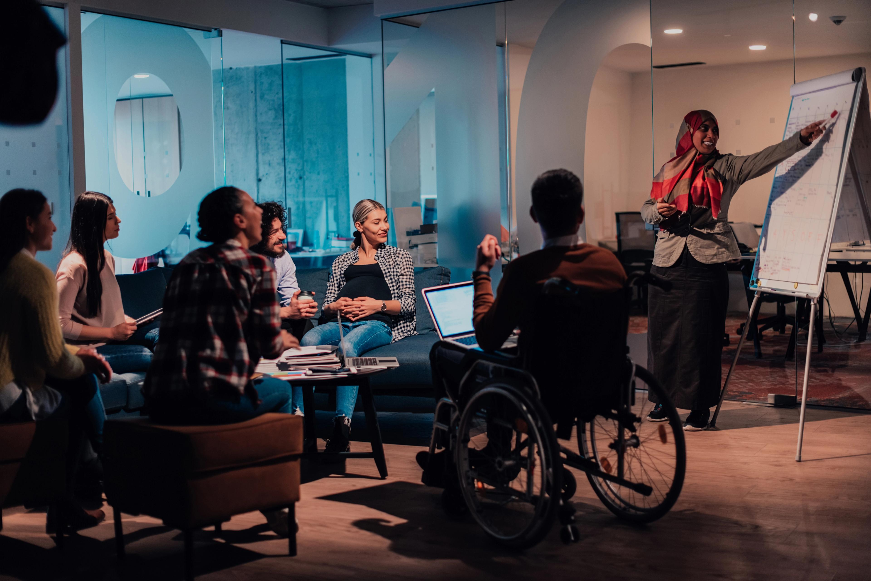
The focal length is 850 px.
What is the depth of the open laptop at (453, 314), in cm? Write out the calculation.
Edges: (471, 280), (470, 348)
Actual size ≈ 28.9 cm
Apparent size = √((471 − 470)² + (348 − 280)²) = 68 px
Distance from the camera = focal length × actual size ÷ apparent size = 850 × 28.9 ÷ 68 = 361.2 cm
